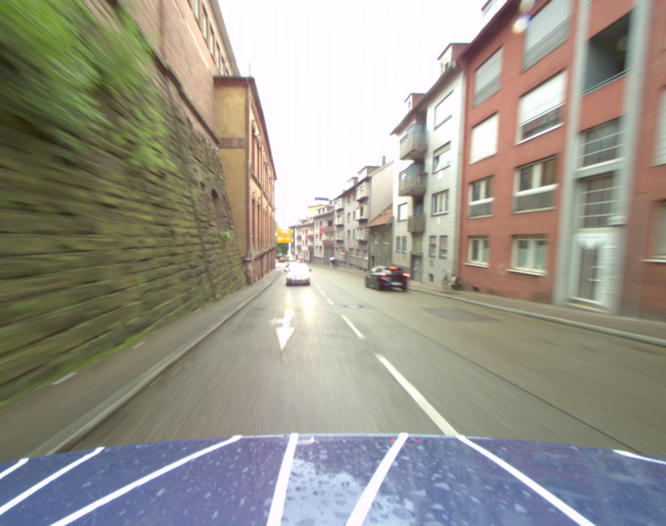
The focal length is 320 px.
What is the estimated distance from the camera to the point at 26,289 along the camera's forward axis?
3598 mm

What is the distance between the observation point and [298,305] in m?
12.9

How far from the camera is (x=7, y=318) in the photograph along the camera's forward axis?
10.7ft

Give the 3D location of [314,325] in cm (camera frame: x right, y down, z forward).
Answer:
(-57, 173, 884)

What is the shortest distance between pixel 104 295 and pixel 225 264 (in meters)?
10.0

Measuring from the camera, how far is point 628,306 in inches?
378

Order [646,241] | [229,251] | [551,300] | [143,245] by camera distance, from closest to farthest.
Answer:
[143,245] < [646,241] < [551,300] < [229,251]

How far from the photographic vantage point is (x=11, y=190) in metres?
3.67

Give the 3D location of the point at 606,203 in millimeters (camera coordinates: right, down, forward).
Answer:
(8437, -1832, 11356)

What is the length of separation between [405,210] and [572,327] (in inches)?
864

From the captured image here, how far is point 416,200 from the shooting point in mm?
25754

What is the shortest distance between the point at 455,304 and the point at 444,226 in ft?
26.6

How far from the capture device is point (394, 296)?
16.7 metres

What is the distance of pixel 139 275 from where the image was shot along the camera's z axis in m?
6.52

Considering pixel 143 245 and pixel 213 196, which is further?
pixel 213 196

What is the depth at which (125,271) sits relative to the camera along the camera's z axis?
6016 mm

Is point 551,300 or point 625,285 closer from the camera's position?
point 625,285

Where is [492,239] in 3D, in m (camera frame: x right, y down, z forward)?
(7.03, -1.05, 15.63)

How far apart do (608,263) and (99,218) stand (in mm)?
13090

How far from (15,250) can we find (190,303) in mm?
5898

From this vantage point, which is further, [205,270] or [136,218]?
[205,270]

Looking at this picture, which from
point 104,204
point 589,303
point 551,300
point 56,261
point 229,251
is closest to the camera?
point 56,261

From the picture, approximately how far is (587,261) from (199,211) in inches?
528
